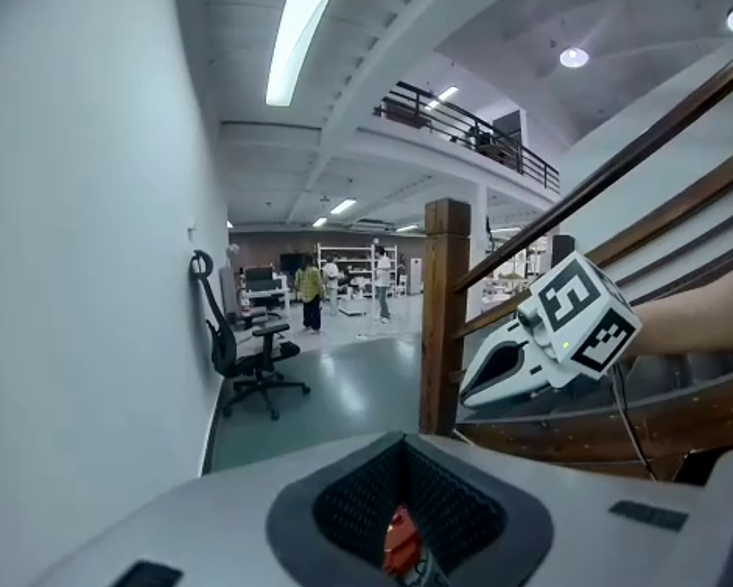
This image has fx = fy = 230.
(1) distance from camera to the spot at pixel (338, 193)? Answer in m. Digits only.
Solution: 4.609
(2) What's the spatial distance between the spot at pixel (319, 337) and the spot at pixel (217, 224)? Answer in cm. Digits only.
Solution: 200.0
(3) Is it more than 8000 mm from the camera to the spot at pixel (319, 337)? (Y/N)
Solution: N.
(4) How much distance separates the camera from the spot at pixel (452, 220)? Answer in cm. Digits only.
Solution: 93.4
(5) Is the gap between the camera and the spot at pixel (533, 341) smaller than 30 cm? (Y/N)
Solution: Y.
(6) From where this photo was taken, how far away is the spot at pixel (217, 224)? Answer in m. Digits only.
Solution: 2.378
